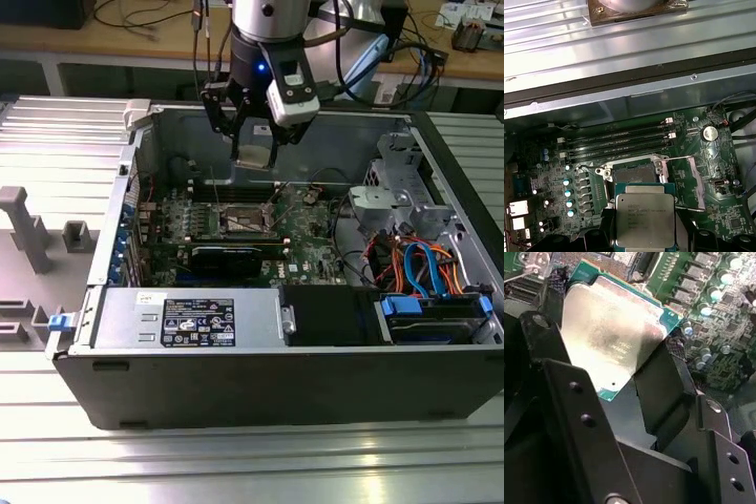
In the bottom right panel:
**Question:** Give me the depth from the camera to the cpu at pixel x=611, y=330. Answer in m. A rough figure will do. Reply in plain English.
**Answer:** The cpu at pixel x=611, y=330 sits 0.15 meters from the camera.

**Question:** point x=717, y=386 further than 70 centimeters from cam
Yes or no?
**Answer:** no

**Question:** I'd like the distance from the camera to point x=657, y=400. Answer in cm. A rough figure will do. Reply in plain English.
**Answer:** The distance from the camera to point x=657, y=400 is 14 centimeters.

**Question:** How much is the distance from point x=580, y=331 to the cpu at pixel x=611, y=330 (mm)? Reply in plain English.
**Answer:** The segment joining point x=580, y=331 and the cpu at pixel x=611, y=330 has a length of 12 millimeters.

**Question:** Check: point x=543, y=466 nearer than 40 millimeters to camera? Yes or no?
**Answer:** no

